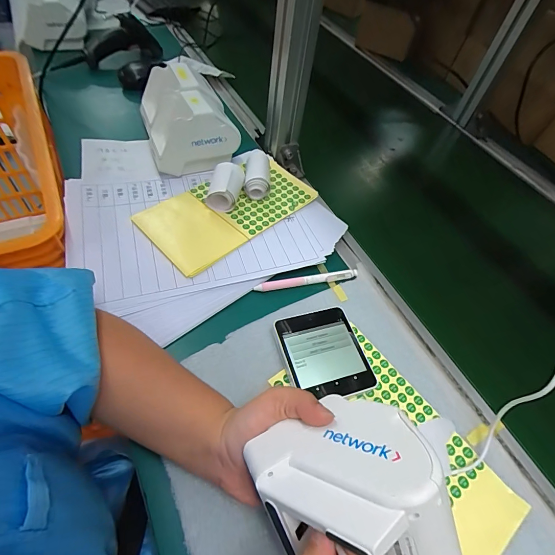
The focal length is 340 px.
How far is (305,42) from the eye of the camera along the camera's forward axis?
399 mm

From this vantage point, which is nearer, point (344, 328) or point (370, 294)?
point (344, 328)

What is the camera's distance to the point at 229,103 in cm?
67.5

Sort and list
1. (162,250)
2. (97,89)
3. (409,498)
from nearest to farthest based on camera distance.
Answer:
1. (409,498)
2. (162,250)
3. (97,89)

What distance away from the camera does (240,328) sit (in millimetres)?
376

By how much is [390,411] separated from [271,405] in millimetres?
83

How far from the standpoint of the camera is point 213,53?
85.7cm

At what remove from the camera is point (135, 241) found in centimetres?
41.9

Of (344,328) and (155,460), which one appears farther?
(344,328)

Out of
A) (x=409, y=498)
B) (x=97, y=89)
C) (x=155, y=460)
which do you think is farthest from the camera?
(x=97, y=89)

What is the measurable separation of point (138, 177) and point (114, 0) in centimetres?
66.7

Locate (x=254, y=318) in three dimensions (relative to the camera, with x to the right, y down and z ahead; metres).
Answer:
(-0.027, 0.046, 0.386)

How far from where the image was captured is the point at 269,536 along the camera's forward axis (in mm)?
272

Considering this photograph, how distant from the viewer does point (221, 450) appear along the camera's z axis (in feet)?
0.814

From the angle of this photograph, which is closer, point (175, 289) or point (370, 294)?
point (175, 289)

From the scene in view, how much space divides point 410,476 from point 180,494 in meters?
0.197

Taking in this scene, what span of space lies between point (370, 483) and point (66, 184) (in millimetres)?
489

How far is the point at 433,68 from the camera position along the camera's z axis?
32.18 inches

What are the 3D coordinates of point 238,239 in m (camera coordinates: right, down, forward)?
(-0.051, -0.050, 0.441)

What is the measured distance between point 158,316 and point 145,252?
0.293ft

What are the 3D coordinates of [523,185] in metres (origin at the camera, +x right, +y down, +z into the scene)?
(0.474, -0.177, 0.653)

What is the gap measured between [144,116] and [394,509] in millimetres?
597

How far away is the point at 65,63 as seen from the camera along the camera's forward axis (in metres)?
0.643
